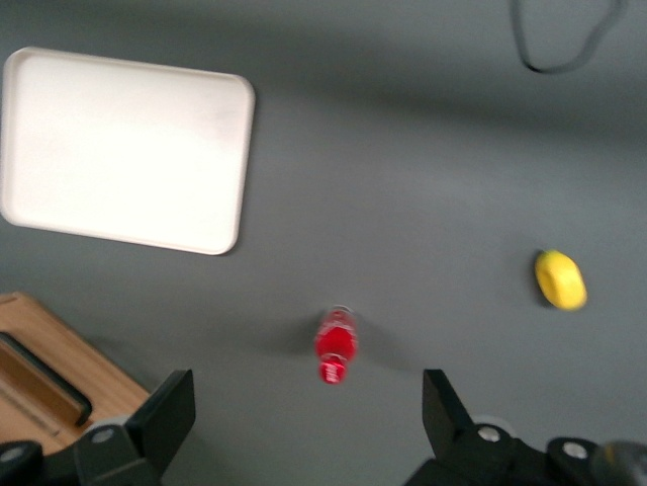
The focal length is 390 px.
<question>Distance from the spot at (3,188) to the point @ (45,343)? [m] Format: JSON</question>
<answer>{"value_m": 0.258}</answer>
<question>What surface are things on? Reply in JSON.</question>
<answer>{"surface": "plain grey surface"}</answer>
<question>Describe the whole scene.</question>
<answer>A white rectangular tray, a small red bottle and a yellow lemon-like object are spread out on a plain grey surface. A wooden object with a black handle is at the lower left, and a dark cable loops in at the top right. Black gripper parts show along the bottom edge.</answer>
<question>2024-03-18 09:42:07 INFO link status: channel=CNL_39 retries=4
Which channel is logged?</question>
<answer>The logged channel is CNL_39.</answer>
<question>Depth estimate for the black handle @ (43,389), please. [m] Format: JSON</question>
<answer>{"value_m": 0.516}</answer>
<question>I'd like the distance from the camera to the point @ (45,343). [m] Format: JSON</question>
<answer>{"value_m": 0.582}</answer>
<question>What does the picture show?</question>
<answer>It shows a robot gripper's view of a grey surface holding a white tray, a red bottle, a yellow lemon-like object and part of a wooden item.</answer>
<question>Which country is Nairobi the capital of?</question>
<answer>Nairobi is the capital of Kenya.</answer>
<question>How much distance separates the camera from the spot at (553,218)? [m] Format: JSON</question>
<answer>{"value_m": 0.578}</answer>
